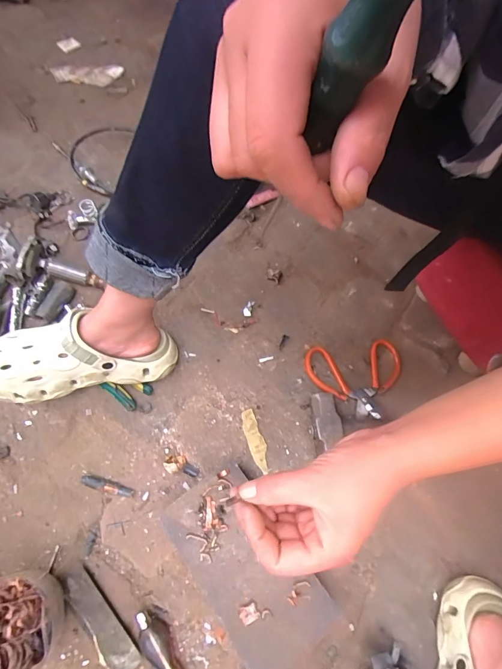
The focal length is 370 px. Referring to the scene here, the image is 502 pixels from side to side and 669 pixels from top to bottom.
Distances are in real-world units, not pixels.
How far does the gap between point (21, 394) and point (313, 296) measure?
1.614ft

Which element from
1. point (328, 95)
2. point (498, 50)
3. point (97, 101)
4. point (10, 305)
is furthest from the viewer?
point (97, 101)

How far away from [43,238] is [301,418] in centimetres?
54.4

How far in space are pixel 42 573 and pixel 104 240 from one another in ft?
1.371

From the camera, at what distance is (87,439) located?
547 mm

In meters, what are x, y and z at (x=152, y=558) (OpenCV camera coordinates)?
(-0.132, 0.298, 0.494)

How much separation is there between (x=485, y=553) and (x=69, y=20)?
1.341m

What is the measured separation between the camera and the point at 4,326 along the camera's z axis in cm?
59.1

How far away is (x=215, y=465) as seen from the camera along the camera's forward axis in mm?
550

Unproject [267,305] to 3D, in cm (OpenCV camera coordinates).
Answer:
(3.0, -5.3, 67.4)

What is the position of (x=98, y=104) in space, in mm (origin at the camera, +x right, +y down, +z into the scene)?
(-336, -508, 816)

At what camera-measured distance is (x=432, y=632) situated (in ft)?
1.587

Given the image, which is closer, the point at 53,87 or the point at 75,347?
the point at 75,347

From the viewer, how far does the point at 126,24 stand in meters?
0.899

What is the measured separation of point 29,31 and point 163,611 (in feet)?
3.823

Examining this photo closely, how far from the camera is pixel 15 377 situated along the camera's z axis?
0.484m

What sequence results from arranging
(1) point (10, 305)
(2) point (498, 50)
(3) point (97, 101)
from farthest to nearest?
(3) point (97, 101)
(1) point (10, 305)
(2) point (498, 50)

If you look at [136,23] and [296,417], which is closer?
[296,417]

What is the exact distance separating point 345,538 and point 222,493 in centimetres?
26.4

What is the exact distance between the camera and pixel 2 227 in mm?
664

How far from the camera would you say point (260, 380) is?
2.012 ft

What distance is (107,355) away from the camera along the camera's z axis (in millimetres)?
520

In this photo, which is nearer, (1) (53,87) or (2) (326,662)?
(2) (326,662)
